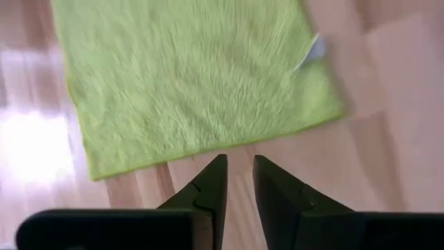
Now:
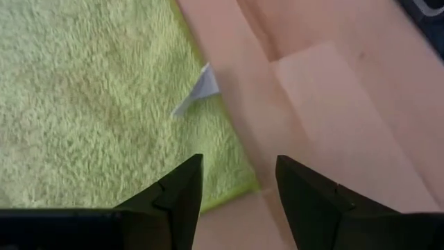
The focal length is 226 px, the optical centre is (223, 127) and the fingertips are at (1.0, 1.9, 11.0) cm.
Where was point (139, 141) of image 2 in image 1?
[269, 85]
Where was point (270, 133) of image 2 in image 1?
[357, 82]
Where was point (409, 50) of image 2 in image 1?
out of view
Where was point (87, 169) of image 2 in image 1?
[237, 100]
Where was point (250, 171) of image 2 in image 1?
[340, 106]
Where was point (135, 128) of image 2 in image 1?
[266, 77]
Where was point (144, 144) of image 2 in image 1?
[272, 86]
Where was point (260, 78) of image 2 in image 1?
[355, 44]
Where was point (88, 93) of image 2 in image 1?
[236, 54]
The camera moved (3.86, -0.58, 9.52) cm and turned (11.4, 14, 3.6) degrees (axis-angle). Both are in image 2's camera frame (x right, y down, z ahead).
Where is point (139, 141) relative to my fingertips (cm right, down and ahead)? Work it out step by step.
Match in image 1: (269, 85)
Lens distortion: small
With the camera's turn undone = (269, 85) rotated by (-11.4, -14, -3.6) degrees = (211, 130)
Shift in x = 211 - 139 = 72 px
Pixels from centre = 211 - 223 = -12 px
Depth = (focal length * move right - pixels from centre * move ahead) / shift = (226 * 3.86 - (-12) * 9.52) / 72 = (872.36 - (-114.24)) / 72 = 986.6 / 72 = 13.7 cm
Right of the camera = (x - centre x) * depth / focal length = (139 - 223) * 13.7 / 226 = -5.1 cm
Down from the camera = (y - centre y) * depth / focal length = (141 - 127) * 13.7 / 226 = 0.8 cm
Offset = (right, down, depth) - fingertips = (-5.1, 0.8, 13.7) - (1.0, 1.9, 11.0) = (-6.1, -1.1, 2.7) cm
Between the fingers? no
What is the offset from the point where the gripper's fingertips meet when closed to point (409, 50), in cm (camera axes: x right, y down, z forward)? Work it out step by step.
Match in image 1: out of view, so can't triangulate
Depth ≈ 13.9 cm
Right of the camera ≈ 11.7 cm
Down from the camera ≈ -4.8 cm
Offset = (right, down, depth) - fingertips = (11.7, -4.8, 13.9) - (1.0, 1.9, 11.0) = (10.7, -6.7, 2.9) cm
Between the fingers? no
